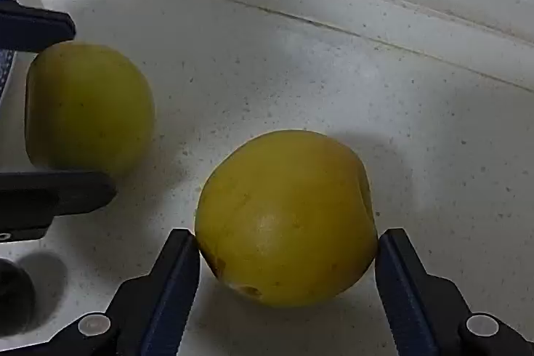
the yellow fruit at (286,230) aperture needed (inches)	1.8
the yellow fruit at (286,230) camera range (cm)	10.0
